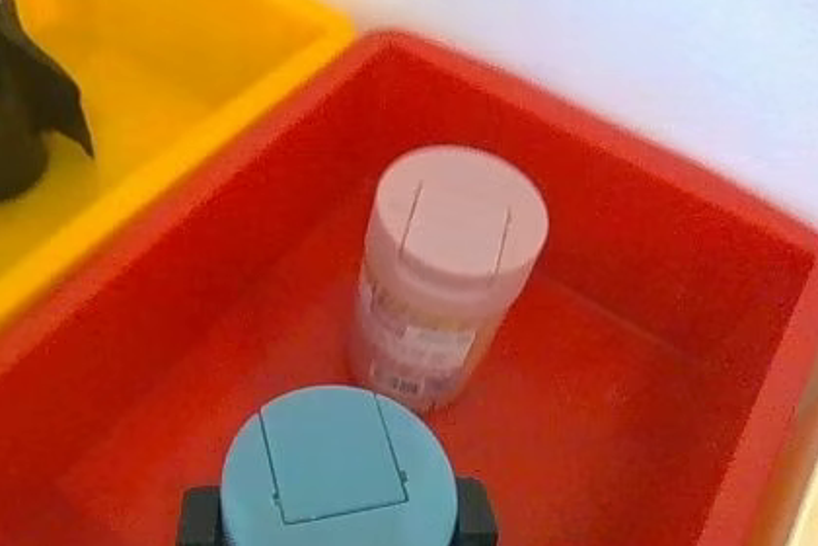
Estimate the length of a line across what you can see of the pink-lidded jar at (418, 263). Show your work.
Physical size ≈ 4.6 cm
Edge pixels: (365, 237), (508, 309)
Apparent size = sqrt((508 - 365)^2 + (309 - 237)^2) = 160 px
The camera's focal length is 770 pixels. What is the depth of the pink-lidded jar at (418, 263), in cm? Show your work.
Depth = focal length * physical size / apparent size = 770 * 4.6 / 160 = 22.1 cm
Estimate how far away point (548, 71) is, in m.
0.280
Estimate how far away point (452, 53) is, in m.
0.285
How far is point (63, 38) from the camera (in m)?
0.366
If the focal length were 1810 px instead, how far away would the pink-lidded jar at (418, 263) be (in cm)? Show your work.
Depth = focal length * physical size / apparent size = 1810 * 4.6 / 160 = 52.0 cm
